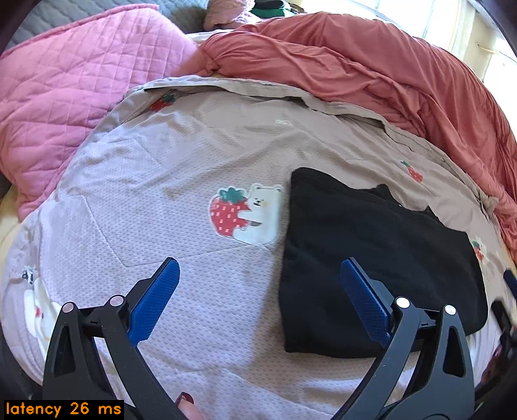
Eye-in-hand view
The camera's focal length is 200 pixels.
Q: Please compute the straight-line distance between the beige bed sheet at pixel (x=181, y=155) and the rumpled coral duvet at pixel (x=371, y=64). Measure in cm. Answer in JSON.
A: {"estimate_cm": 56.1}
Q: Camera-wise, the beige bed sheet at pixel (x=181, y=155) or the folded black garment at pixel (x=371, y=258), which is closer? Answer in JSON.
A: {"estimate": "folded black garment"}
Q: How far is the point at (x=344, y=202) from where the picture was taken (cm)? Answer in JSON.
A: {"estimate_cm": 22.8}
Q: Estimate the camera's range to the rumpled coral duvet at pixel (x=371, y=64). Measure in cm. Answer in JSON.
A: {"estimate_cm": 39.1}
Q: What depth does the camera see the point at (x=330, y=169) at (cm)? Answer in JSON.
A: {"estimate_cm": 30.7}
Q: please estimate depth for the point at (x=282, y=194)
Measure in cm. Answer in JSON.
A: {"estimate_cm": 25.9}
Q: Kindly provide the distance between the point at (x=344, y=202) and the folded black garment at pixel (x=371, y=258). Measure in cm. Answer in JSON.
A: {"estimate_cm": 7.6}
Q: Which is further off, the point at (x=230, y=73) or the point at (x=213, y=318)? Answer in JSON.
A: {"estimate": "point at (x=230, y=73)"}
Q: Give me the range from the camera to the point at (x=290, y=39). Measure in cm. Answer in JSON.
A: {"estimate_cm": 45.3}
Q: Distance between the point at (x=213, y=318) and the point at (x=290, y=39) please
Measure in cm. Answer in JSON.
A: {"estimate_cm": 70.6}
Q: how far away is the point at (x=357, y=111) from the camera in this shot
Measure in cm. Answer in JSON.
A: {"estimate_cm": 41.2}
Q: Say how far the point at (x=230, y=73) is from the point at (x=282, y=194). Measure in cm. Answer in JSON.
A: {"estimate_cm": 45.6}
